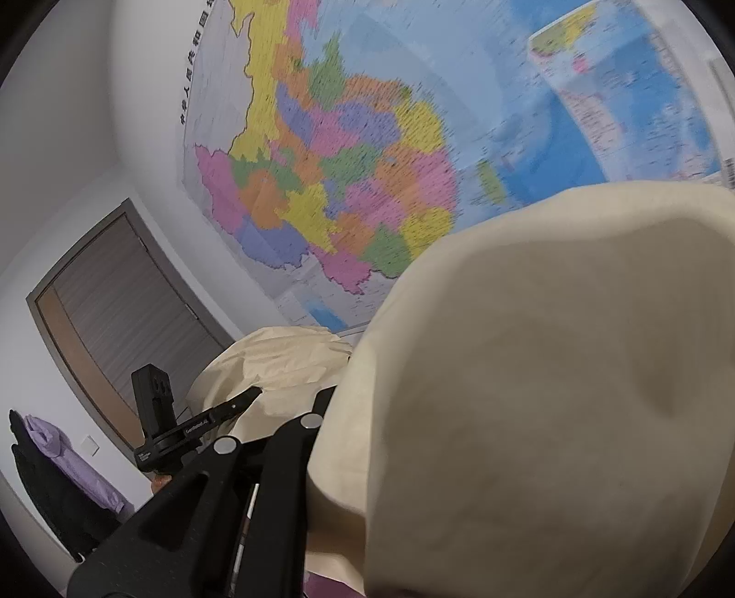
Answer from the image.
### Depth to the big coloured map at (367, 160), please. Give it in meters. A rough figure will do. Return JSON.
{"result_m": 0.30}

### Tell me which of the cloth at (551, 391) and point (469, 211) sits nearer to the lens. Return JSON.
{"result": "cloth at (551, 391)"}

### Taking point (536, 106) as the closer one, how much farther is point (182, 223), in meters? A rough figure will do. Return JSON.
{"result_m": 0.69}

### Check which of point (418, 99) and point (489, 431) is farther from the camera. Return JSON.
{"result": "point (418, 99)"}

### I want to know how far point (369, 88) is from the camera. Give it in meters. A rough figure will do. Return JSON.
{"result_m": 0.23}

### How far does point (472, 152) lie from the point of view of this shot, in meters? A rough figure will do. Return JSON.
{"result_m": 0.22}

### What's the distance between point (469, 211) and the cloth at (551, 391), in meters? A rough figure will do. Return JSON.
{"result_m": 0.24}

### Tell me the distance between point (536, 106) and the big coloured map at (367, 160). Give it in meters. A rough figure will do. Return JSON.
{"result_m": 0.20}

